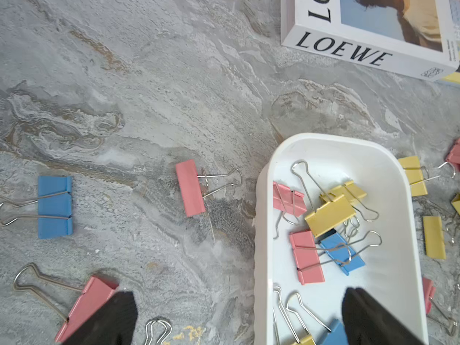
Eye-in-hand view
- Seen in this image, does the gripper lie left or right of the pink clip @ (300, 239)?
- left
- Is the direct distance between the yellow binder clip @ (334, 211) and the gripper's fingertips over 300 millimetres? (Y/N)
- N
